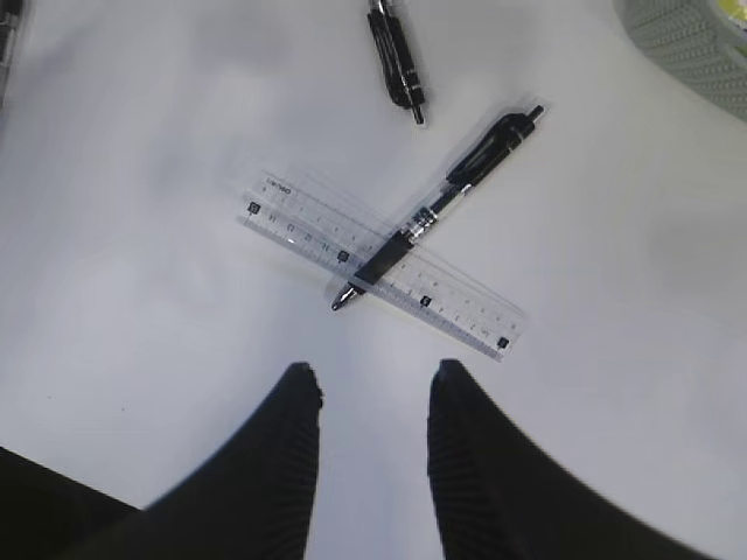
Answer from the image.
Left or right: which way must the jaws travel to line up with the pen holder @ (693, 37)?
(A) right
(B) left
A
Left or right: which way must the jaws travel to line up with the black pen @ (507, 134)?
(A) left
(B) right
B
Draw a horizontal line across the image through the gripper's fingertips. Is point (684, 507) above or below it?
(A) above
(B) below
B
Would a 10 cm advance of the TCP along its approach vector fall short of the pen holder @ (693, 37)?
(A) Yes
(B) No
A
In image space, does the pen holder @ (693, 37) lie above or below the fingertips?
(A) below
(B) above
B
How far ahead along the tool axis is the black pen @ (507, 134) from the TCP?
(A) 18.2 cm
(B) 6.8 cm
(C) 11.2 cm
A
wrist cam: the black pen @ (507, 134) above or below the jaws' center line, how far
up: 1.1 cm
